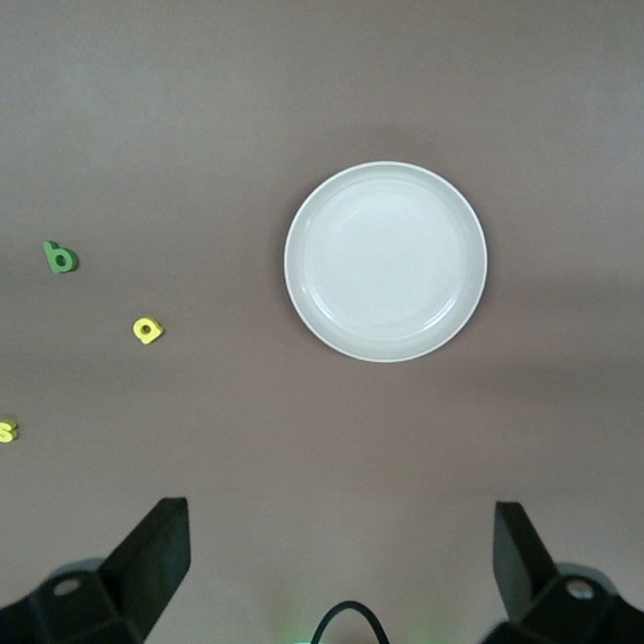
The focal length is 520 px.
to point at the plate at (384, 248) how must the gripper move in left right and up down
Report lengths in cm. 1.8 cm right; 9.3 cm up
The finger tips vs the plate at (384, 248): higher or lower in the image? lower
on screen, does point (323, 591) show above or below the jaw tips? below
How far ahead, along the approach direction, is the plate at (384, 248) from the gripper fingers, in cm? 37.2 cm
